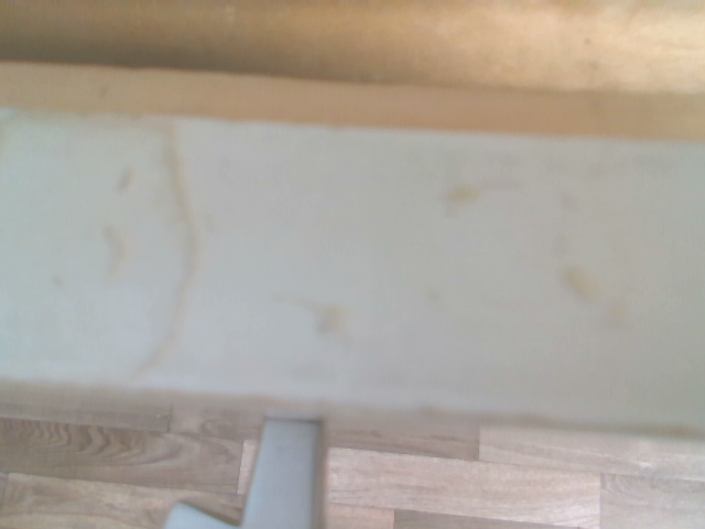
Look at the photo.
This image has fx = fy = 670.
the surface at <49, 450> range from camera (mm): 864
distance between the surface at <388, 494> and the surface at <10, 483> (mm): 481
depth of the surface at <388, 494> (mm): 834
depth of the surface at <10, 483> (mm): 858
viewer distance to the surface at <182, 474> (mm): 850
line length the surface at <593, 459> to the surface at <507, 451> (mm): 104
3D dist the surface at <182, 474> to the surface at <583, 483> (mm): 498
